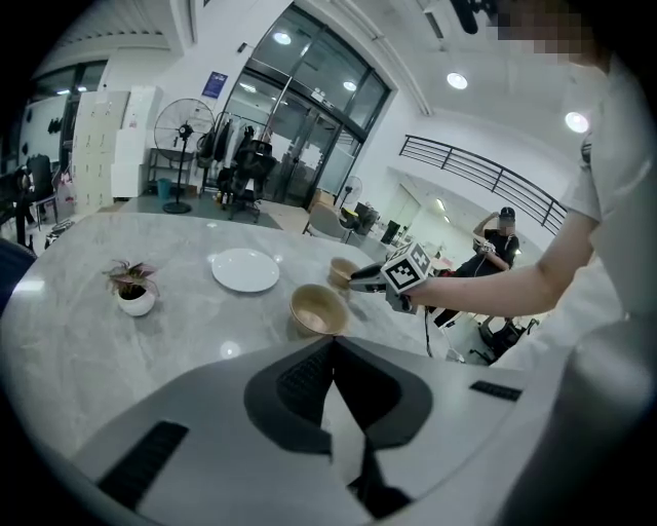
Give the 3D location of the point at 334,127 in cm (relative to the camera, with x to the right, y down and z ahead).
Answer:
(8.1, -331.2, 311.9)

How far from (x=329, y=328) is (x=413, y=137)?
599.9cm

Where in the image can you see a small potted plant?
[134,292]

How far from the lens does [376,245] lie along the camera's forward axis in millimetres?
4634

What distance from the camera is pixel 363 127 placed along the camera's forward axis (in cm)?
352.2

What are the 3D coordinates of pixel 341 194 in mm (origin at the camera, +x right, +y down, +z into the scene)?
(302, -1951, 4256)

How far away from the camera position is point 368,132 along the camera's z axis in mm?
3568

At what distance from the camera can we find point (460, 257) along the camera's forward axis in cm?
481.6

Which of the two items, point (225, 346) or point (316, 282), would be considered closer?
point (225, 346)

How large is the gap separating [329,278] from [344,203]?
13.789 feet

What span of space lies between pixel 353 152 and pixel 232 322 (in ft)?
16.162

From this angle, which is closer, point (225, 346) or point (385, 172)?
point (225, 346)

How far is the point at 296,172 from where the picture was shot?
3359mm

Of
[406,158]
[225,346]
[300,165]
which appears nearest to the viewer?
[225,346]

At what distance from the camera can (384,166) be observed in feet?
14.070

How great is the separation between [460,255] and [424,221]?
78.83 inches

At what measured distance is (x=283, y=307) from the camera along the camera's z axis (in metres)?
0.305

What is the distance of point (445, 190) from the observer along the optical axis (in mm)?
3399
